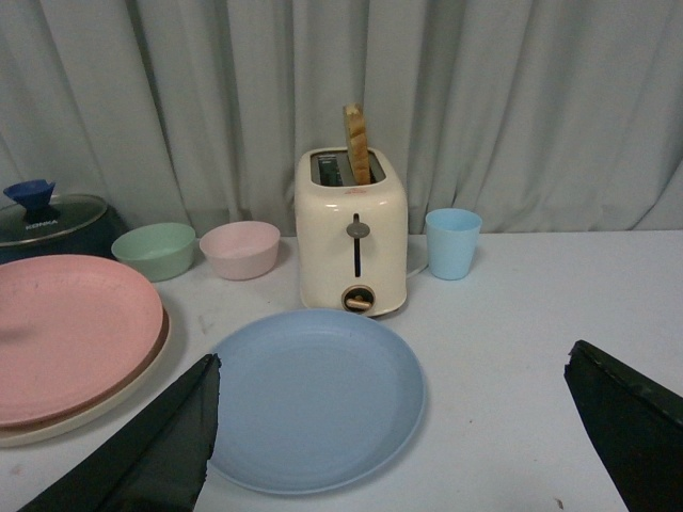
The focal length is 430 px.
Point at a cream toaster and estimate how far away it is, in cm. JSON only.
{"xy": [352, 224], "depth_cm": 44.5}
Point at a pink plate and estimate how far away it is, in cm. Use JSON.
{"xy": [81, 317], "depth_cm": 53.5}
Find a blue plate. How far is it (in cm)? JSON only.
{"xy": [321, 402], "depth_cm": 41.1}
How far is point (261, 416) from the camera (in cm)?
39.8
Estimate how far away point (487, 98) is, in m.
0.587
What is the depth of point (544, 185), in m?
0.662
